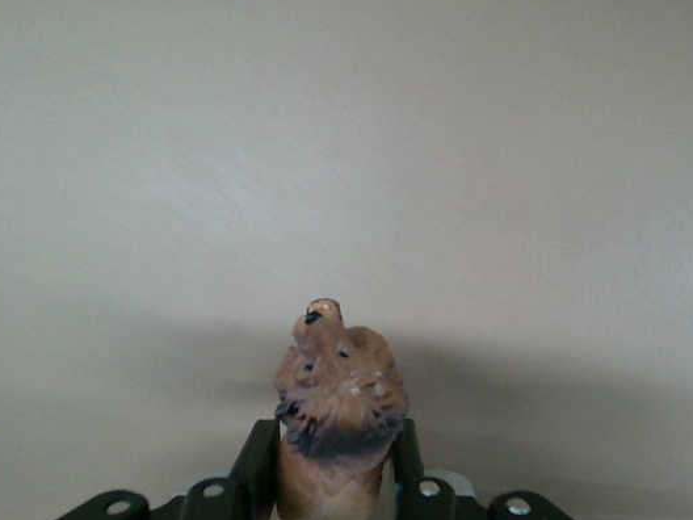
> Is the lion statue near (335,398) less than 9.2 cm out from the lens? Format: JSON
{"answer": false}
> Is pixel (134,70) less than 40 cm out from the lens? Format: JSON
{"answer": true}
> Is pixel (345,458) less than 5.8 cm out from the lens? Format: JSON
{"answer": false}
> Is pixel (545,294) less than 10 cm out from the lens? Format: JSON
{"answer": false}
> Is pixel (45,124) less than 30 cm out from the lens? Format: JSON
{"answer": true}
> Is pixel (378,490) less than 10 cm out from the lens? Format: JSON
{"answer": false}
